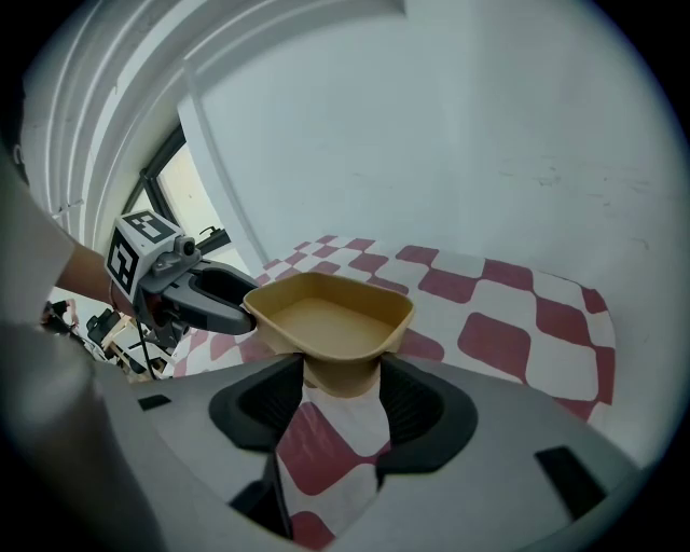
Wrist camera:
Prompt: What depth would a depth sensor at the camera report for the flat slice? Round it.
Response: I don't see a flat slice.

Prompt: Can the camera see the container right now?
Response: Yes.

